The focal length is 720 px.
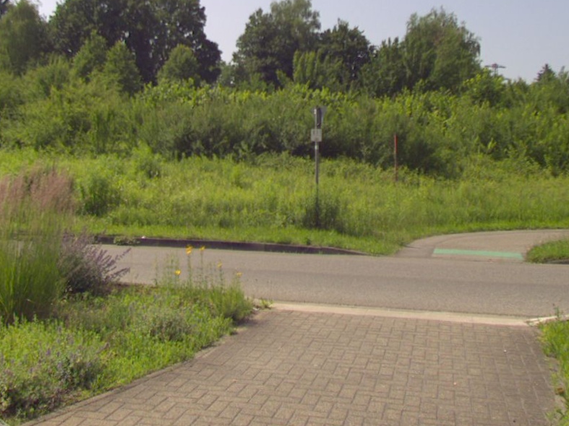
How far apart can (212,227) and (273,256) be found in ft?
10.3

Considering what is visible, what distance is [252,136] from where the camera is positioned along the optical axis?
26.1 m

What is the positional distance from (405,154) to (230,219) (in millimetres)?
11574

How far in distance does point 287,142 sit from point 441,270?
1554 centimetres

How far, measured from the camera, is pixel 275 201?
15873mm

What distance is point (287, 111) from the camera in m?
26.4

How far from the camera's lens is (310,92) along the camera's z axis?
34.3m

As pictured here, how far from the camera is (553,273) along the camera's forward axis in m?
10.5

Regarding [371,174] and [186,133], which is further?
[186,133]

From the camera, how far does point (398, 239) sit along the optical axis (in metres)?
14.5

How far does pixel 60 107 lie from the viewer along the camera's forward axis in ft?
97.2

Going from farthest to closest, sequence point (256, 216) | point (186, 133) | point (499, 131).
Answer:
point (499, 131) > point (186, 133) > point (256, 216)

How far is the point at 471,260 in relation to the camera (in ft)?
39.7

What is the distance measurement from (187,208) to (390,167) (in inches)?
456

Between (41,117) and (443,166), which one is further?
(41,117)

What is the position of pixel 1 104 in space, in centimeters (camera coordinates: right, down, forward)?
(-1448, -538, 3553)

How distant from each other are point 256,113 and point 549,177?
10436mm

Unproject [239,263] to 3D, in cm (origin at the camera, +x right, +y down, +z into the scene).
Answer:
(-69, 73, 1099)

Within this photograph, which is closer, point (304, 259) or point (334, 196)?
point (304, 259)

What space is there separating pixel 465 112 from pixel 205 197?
16.5m

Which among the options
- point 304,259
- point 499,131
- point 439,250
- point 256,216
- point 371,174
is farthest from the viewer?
point 499,131

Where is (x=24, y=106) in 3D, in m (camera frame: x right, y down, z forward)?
(-13.06, -5.17, 35.05)

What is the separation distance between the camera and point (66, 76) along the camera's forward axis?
3444cm
